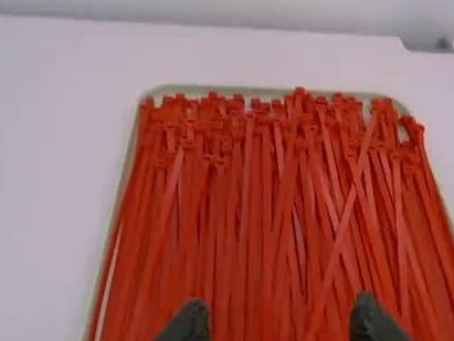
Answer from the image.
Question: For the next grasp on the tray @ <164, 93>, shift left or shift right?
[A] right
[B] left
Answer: B

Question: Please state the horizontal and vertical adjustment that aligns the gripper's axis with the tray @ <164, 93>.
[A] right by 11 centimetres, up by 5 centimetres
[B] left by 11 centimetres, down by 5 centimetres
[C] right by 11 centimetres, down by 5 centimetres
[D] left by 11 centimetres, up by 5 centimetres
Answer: B

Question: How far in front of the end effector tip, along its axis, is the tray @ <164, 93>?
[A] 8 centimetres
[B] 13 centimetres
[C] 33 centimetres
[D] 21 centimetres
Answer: C

